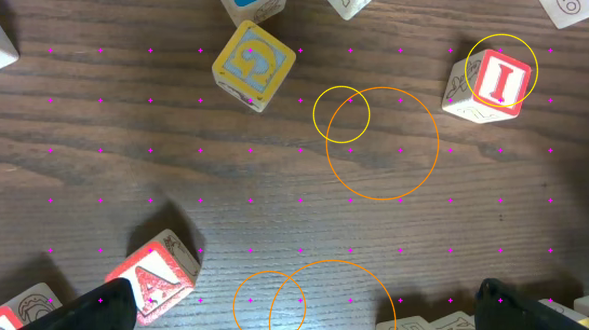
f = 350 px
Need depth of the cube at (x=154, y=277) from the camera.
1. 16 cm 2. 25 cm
1.
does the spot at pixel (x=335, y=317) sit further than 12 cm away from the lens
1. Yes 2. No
1.
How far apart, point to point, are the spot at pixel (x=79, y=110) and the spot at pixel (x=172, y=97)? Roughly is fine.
5 cm
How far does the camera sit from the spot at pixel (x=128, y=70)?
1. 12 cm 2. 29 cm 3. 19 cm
3.
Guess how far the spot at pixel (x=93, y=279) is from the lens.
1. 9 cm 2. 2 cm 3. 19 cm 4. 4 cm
3.
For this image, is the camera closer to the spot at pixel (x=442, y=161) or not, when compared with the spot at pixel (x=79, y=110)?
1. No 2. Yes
1.
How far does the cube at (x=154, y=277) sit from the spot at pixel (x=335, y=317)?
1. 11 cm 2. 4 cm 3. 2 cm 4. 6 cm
1.
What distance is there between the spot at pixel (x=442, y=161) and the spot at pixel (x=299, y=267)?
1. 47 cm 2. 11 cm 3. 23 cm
2.
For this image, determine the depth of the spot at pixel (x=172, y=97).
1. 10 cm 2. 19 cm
2.
